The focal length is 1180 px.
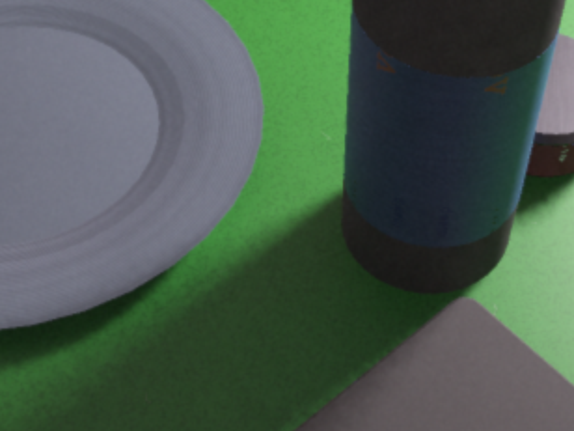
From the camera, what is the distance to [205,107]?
0.644 meters

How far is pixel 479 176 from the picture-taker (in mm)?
512

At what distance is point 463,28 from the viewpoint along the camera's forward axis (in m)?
0.439

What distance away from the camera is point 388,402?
0.535 m

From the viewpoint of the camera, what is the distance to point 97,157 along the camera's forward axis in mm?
632

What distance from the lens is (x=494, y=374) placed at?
542 mm

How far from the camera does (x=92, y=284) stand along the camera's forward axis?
1.883 feet

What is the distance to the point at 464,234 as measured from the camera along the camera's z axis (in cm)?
54.6

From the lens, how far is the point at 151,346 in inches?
22.40
